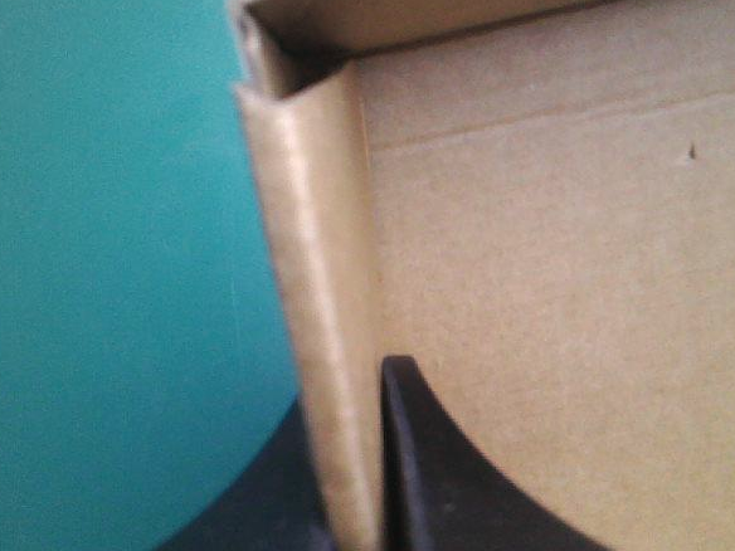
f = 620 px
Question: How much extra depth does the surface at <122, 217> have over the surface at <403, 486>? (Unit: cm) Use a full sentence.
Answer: The depth of the surface at <122, 217> exceeds that of the surface at <403, 486> by 26.6 cm.

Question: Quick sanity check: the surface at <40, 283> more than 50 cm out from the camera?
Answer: nope

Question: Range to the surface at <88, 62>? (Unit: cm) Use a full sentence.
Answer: The picture puts the surface at <88, 62> at a depth of 36.3 cm.

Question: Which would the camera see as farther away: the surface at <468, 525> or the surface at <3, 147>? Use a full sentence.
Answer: Given the surface at <468, 525> and the surface at <3, 147>, the farther one from the lens is the surface at <3, 147>.

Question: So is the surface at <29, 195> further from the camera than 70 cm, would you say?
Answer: nope

